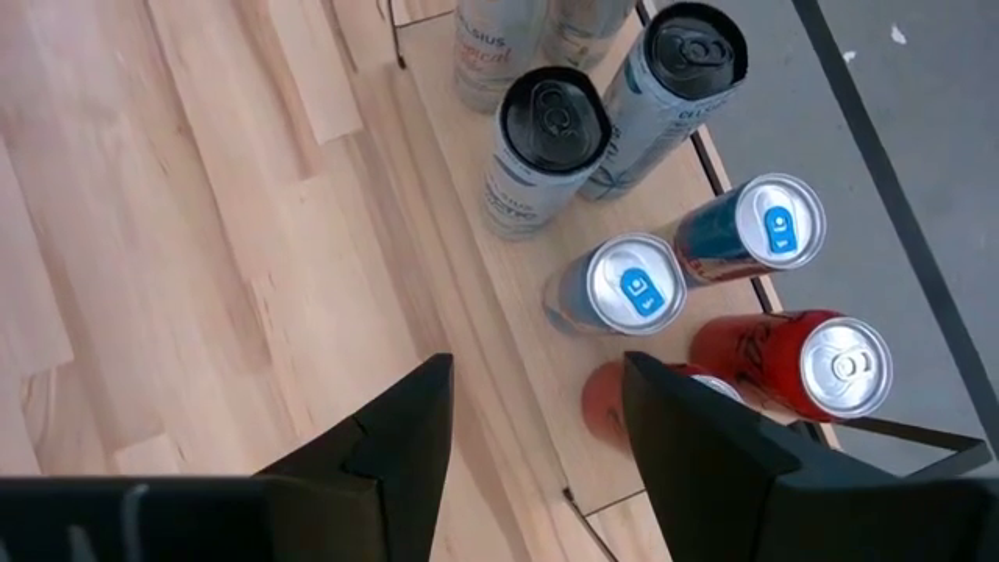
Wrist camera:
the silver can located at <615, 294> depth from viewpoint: 257 millimeters.
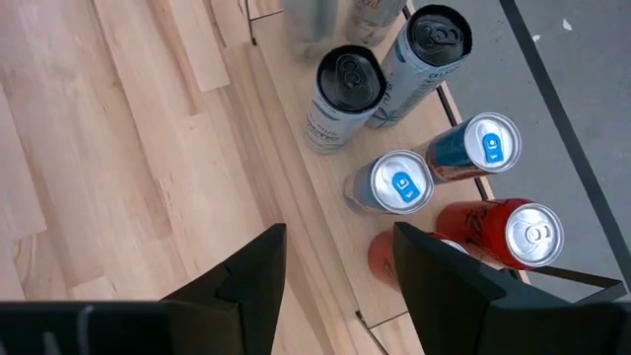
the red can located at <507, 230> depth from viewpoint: 275 millimeters.
